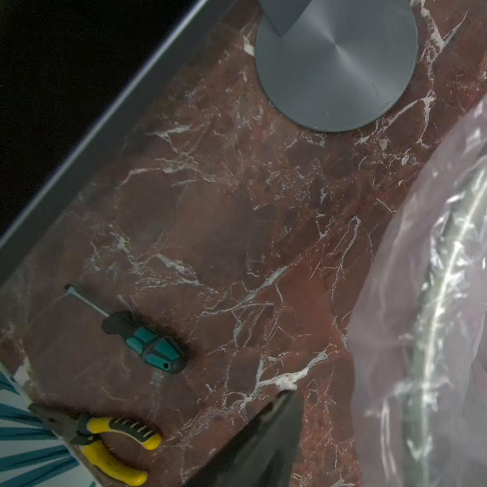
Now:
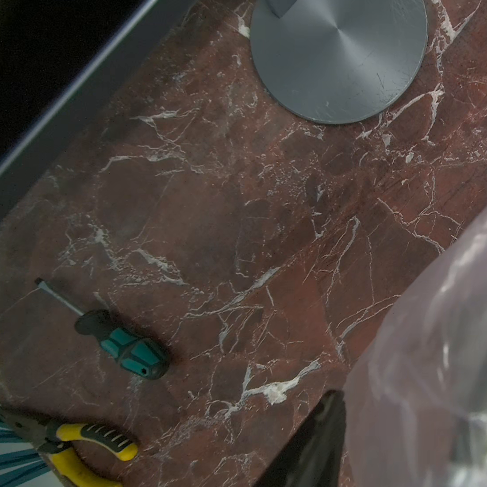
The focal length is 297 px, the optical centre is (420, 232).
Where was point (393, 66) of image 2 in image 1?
[387, 76]
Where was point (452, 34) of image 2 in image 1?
[441, 44]
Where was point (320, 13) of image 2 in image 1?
[319, 30]
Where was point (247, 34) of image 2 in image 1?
[252, 52]
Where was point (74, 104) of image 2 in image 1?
[112, 123]
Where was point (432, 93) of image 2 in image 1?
[425, 100]
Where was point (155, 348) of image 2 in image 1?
[175, 344]
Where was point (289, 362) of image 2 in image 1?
[298, 354]
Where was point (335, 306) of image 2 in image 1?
[340, 301]
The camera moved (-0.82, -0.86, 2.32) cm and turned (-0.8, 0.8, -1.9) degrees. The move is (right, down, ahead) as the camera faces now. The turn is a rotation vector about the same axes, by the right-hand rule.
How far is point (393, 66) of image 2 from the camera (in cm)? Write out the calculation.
Match in image 1: (387, 76)
Lens distortion: small, but non-square pixels can throw off triangulation
Depth ~ 32.7 cm
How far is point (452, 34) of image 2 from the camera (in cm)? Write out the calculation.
Match in image 1: (441, 44)
Lens distortion: small, but non-square pixels can throw off triangulation
Depth ~ 33.9 cm
